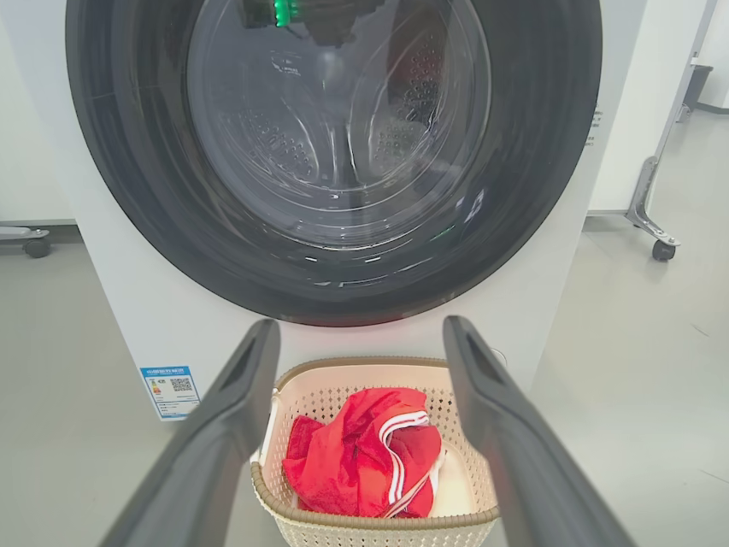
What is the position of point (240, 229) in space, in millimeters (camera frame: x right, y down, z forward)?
(-127, -45, 431)

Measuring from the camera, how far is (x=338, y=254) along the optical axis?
0.455 meters

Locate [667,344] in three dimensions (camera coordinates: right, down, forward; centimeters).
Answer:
(55.8, 13.1, 78.8)

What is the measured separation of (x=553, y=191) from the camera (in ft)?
1.308

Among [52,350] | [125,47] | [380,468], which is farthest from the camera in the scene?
[52,350]

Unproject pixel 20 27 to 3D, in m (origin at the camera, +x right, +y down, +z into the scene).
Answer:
(-0.292, -0.208, 0.330)

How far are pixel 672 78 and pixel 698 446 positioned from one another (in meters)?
0.798

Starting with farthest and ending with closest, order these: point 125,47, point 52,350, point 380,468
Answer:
point 52,350 > point 380,468 > point 125,47

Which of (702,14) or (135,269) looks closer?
(135,269)

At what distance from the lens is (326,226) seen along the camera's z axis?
1.565 ft

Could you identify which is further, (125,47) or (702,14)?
(702,14)

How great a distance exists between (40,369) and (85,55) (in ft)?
1.936

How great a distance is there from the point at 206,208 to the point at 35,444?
45.8 centimetres

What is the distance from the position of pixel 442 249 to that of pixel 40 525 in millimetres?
566

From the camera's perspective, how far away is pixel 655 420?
0.636 meters

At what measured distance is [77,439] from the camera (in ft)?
1.915

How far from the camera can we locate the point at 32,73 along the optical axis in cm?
34.9

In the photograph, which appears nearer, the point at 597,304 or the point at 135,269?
the point at 135,269

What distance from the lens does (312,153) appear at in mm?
450

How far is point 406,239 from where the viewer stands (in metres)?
0.450

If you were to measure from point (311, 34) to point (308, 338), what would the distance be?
34.0cm

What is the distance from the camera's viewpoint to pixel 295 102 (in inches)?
16.62

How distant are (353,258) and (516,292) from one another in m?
0.214
